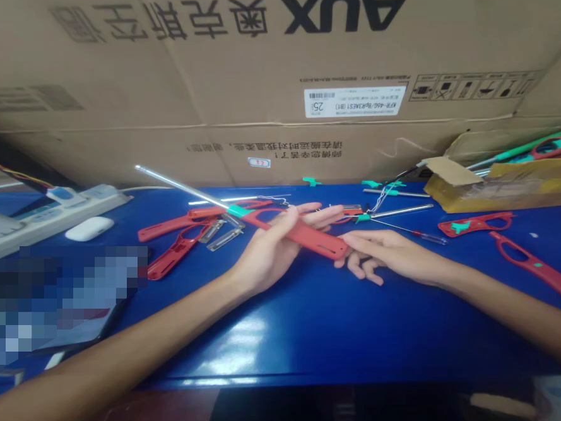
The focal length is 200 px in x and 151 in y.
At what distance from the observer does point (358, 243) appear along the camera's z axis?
0.236 meters

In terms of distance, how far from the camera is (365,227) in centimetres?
33.5

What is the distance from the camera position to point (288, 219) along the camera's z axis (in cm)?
23.0

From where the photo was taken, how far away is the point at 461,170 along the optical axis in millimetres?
285

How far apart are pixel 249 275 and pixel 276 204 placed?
0.223 meters

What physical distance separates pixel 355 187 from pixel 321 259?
25.9 centimetres

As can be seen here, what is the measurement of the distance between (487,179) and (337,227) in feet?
0.818

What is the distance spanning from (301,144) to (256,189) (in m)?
0.165

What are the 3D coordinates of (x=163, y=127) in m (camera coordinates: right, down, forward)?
(-0.192, -0.185, 0.372)

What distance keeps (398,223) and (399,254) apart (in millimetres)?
136

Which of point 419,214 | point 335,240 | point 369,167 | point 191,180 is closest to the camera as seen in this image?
point 335,240

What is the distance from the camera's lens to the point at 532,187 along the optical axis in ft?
0.871

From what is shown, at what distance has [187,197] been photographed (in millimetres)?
505

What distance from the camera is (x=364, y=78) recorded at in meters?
0.256

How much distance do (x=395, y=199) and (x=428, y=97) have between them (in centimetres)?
22.1

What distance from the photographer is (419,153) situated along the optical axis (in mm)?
353

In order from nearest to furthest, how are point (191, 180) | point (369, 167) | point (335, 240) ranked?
1. point (335, 240)
2. point (369, 167)
3. point (191, 180)

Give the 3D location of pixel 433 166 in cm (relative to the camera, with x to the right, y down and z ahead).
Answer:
(25.9, -9.9, 30.5)

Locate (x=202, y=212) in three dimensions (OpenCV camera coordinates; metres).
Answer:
(-0.141, 0.004, 0.403)

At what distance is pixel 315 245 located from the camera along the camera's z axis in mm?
242

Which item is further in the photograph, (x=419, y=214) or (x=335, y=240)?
(x=419, y=214)
